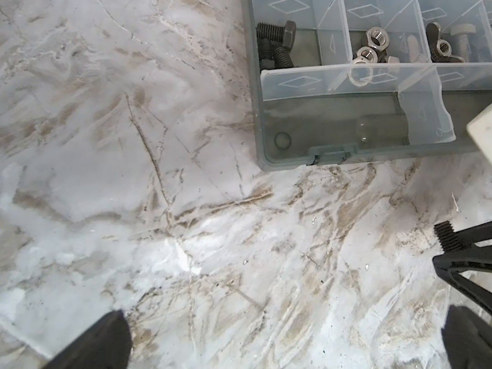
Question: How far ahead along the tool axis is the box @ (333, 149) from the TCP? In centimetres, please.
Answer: 14.4 cm

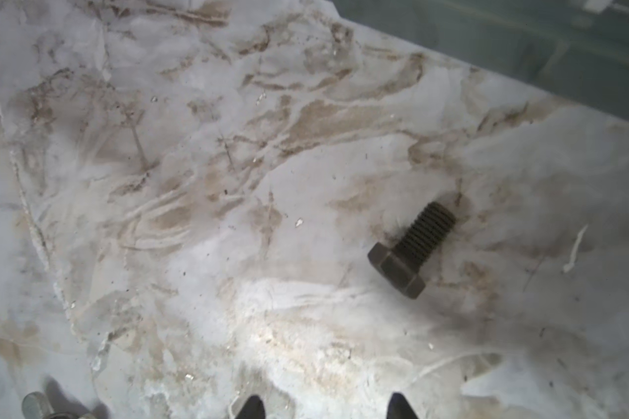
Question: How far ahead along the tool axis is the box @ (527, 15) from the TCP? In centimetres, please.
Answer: 3.6 cm

